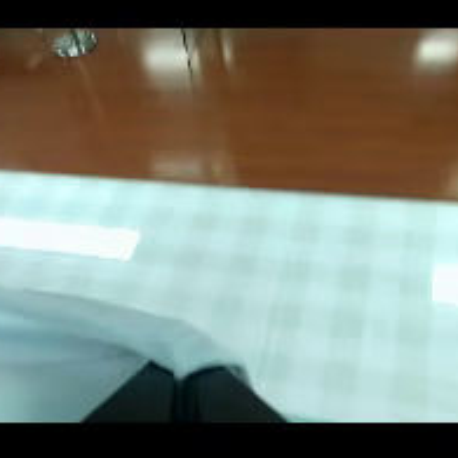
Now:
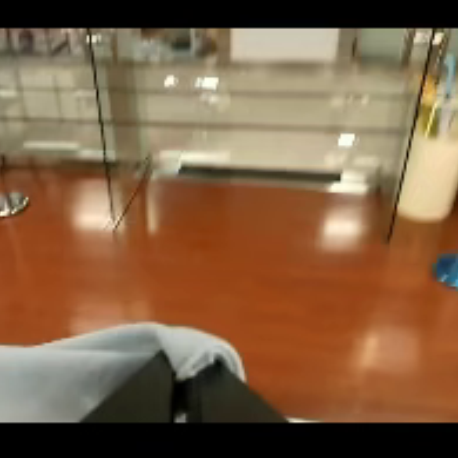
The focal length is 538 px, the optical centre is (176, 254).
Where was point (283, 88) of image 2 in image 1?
out of view
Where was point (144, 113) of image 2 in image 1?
out of view
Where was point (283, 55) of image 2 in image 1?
out of view
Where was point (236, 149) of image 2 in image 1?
out of view
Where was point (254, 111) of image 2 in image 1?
out of view
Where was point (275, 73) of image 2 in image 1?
out of view
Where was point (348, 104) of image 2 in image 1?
out of view
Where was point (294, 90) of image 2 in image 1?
out of view
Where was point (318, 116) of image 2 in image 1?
out of view
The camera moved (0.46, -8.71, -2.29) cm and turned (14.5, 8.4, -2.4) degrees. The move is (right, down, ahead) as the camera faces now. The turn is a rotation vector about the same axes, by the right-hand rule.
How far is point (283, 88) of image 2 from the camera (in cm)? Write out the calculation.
Match in image 1: out of view, so can't triangulate
Depth by eye: about 194.0 cm
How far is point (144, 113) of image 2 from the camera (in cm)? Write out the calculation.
Match in image 1: out of view, so can't triangulate
Depth by eye: about 214.1 cm
